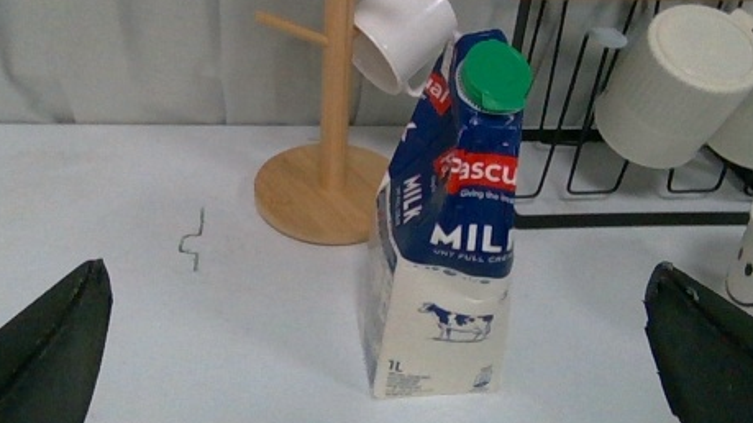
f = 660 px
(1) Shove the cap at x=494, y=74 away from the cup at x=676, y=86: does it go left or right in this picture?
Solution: left
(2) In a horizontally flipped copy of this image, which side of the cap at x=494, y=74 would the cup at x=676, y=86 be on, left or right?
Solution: left
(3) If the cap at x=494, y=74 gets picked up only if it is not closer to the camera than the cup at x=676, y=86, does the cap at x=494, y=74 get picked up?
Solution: no
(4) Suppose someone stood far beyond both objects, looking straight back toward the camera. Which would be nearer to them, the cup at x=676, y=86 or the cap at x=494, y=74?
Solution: the cup
